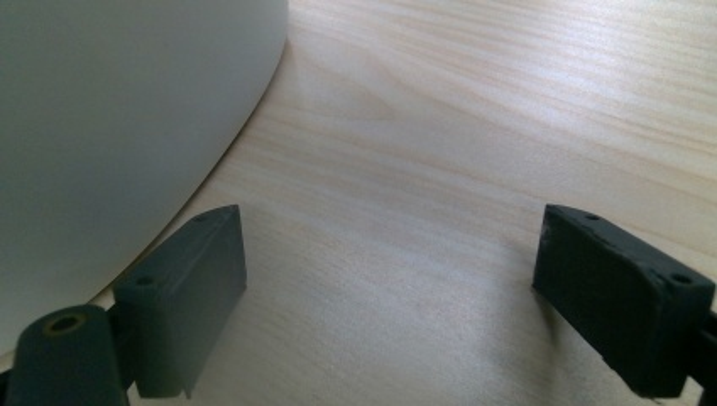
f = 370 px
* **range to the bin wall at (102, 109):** 0.095 m
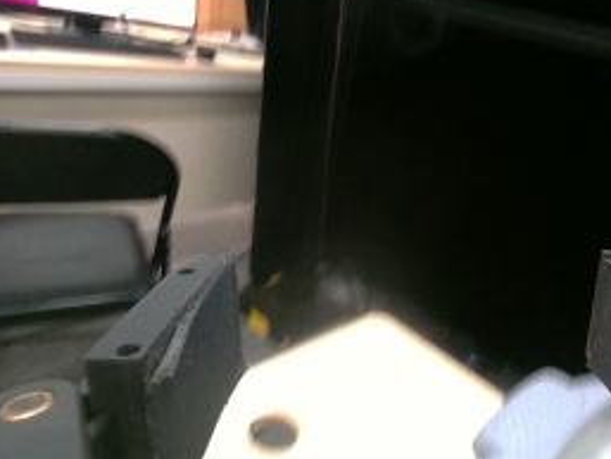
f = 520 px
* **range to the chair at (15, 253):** 1.111 m
